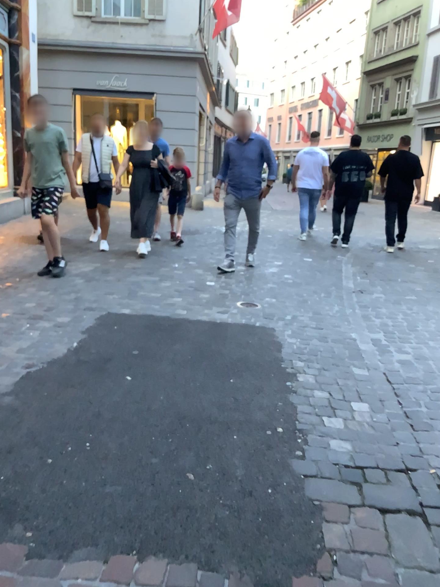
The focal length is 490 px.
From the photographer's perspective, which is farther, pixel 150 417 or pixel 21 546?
pixel 150 417

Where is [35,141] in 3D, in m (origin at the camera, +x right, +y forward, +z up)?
(-1.77, 4.72, 1.46)

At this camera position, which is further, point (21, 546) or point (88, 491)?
point (88, 491)

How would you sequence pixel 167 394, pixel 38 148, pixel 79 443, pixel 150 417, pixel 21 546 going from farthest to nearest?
pixel 38 148 > pixel 167 394 > pixel 150 417 > pixel 79 443 > pixel 21 546

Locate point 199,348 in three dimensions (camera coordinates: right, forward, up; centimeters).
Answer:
(-13, 317, -35)

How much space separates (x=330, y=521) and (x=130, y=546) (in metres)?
0.68

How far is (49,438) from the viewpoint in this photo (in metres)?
2.06

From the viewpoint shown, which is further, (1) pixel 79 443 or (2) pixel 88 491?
(1) pixel 79 443

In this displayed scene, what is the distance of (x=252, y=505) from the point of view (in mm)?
1757

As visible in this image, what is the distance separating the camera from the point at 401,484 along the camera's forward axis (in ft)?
6.38

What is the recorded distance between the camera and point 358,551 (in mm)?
1587

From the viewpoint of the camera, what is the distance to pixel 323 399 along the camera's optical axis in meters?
2.61

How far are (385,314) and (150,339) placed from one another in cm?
211

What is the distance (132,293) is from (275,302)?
4.10 feet

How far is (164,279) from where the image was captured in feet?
15.9

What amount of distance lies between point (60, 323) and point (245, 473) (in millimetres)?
2032

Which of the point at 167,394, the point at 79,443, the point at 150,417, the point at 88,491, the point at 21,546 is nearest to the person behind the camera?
the point at 21,546

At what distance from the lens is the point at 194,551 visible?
155cm

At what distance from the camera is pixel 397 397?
8.84ft

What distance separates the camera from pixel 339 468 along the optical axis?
2018 millimetres

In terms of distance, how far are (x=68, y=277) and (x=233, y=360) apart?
7.86ft

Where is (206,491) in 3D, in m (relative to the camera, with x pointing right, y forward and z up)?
(-0.05, 1.80, -0.72)

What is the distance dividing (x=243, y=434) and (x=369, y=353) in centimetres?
145
